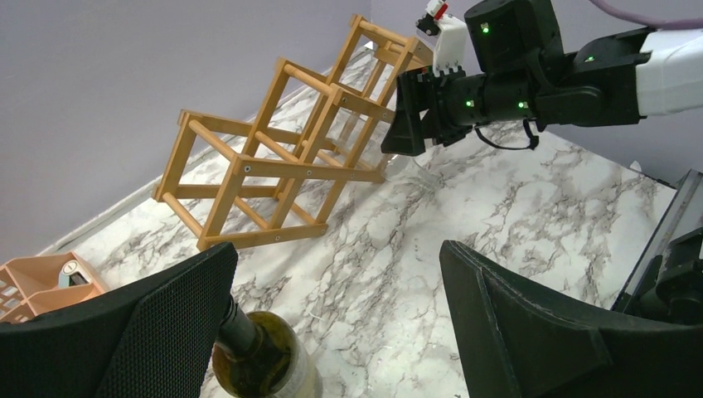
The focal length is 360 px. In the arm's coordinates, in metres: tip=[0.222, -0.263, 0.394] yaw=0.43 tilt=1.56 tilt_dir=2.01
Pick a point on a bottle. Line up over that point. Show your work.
Bottle: at (264, 366)
Where the gripper would land: below the picture
Offset right in the picture ~ -0.075 m
Offset up in the picture ~ 0.000 m
Picture right, in the arm's axes = (cos(yaw), sin(yaw)) = (cos(0.43), sin(0.43)) = (0.909, 0.417)
Picture up, in the arm's axes = (-sin(yaw), cos(yaw)) = (-0.417, 0.909)
Move = offset right * picture right + offset up * picture up = -0.075 * (0.909, 0.417) + 0.000 * (-0.417, 0.909) = (-0.068, -0.031) m
Target = tip + move = (0.222, -0.263) + (-0.068, -0.031) = (0.154, -0.294) m
Length of the move = sqrt((-0.068)**2 + (-0.031)**2) = 0.075 m
Lined up before the move (within 0.02 m)? 0.075 >= 0.02, so no
